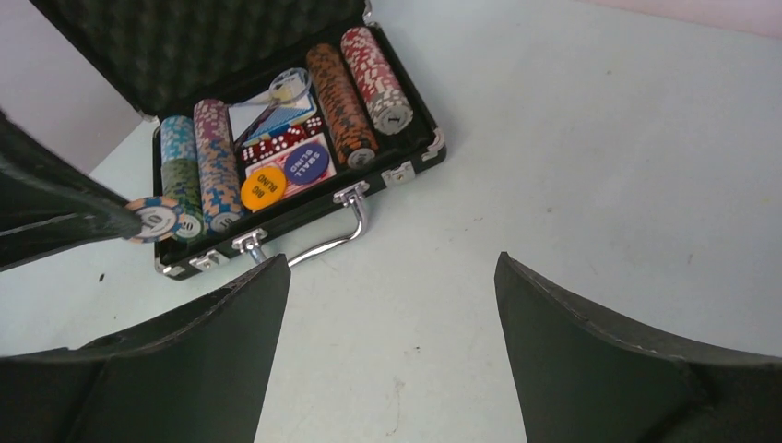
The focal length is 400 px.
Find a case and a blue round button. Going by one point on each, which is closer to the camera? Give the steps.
Case: at (180, 51), depth ≈ 43.9 cm
Blue round button: at (308, 161), depth ≈ 39.2 cm
Comparison: 39.2 < 43.9
Answer: blue round button
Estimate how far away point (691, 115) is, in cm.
34.0
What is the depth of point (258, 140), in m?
0.432
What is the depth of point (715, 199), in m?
0.304
